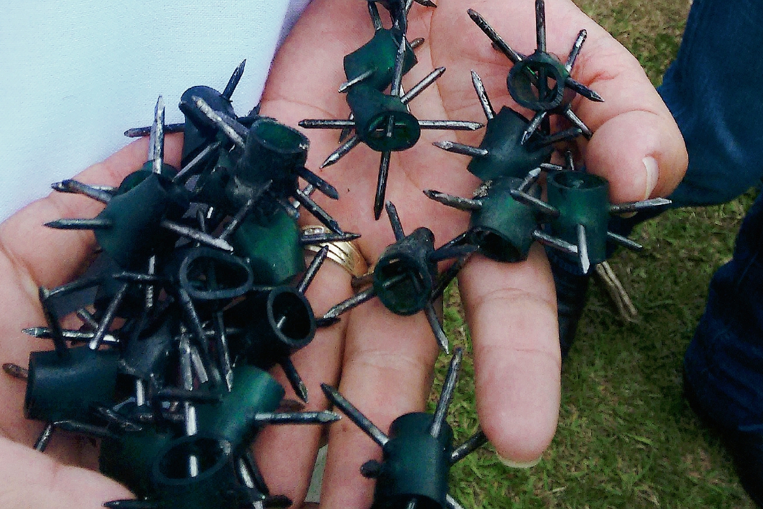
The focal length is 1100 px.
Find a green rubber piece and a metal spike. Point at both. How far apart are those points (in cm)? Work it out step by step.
Green rubber piece: pixel (140, 220), depth ≈ 23.6 cm
Metal spike: pixel (68, 335), depth ≈ 24.1 cm
Offset in the image plane ≈ 3.0 cm
Depth offset = 24.1 - 23.6 = 0.5 cm
Straight-line distance = √(offset in the image plane² + depth offset²) = √(3.0² + 0.5²) = 3.0 cm
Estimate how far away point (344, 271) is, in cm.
27.0
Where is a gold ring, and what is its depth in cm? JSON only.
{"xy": [339, 251], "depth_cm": 27.1}
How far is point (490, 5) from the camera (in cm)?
28.3
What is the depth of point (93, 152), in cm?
28.0
